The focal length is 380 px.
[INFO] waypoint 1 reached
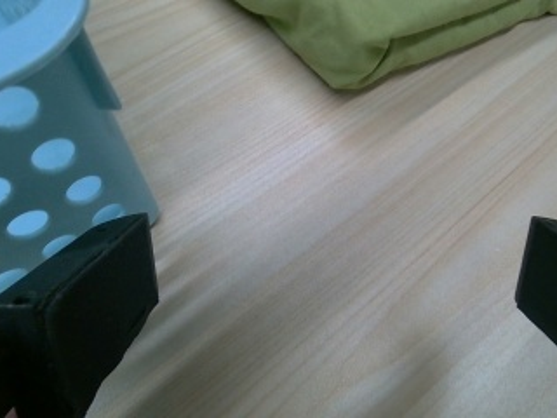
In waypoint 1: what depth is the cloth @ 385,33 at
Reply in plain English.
The camera is separated from the cloth @ 385,33 by 13.7 cm.
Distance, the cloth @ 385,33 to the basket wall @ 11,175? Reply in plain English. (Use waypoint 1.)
The actual distance between the cloth @ 385,33 and the basket wall @ 11,175 is close to 12.5 cm.
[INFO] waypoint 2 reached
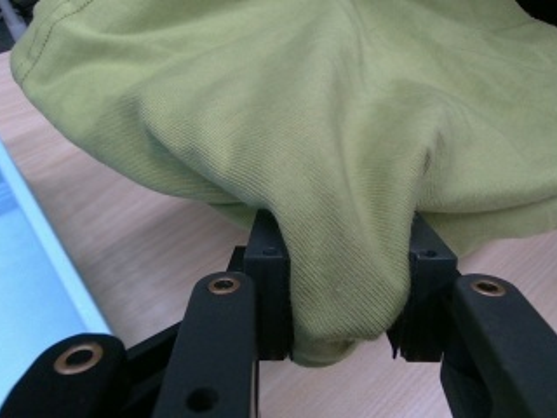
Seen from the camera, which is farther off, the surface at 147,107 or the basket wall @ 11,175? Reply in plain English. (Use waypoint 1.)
Between the surface at 147,107 and the basket wall @ 11,175, the one lying at greater depth is the surface at 147,107.
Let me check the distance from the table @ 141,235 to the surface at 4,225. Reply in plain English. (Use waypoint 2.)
In the real scene, the table @ 141,235 and the surface at 4,225 are separated by 9.1 cm, point to point.
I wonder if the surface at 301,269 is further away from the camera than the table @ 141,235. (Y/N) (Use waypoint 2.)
N
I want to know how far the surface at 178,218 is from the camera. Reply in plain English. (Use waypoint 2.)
The surface at 178,218 has a depth from the camera of 25.2 cm.
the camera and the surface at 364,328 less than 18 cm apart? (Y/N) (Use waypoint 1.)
Y
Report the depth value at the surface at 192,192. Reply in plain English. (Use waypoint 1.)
The range from the camera to the surface at 192,192 is 14.6 cm.
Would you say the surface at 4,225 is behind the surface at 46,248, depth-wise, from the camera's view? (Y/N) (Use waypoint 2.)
Y
